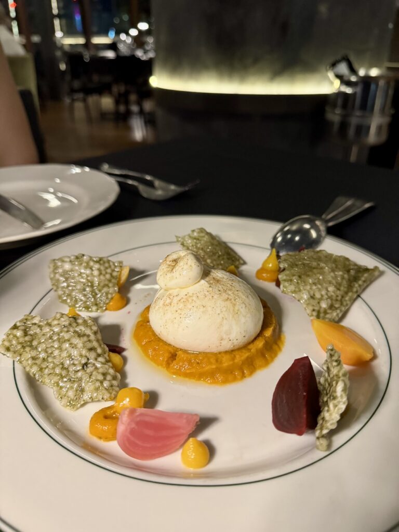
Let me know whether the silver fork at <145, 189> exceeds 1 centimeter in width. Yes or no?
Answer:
yes
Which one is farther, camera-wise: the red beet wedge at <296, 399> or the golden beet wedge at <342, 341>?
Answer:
the golden beet wedge
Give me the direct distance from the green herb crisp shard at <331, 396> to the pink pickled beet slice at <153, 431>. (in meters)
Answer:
about 0.099 meters
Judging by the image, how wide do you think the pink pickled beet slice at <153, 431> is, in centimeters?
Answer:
about 2.6 centimeters
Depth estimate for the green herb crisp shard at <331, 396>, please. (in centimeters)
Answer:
about 29.4 centimeters
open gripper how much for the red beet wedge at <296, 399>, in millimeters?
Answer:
about 26 millimeters
